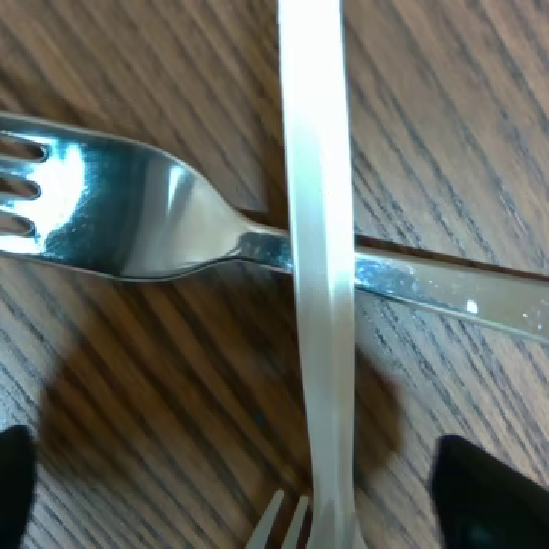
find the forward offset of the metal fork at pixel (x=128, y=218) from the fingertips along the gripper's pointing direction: 1.6 cm
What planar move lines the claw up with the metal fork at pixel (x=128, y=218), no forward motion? left 1.9 cm, then up 4.1 cm
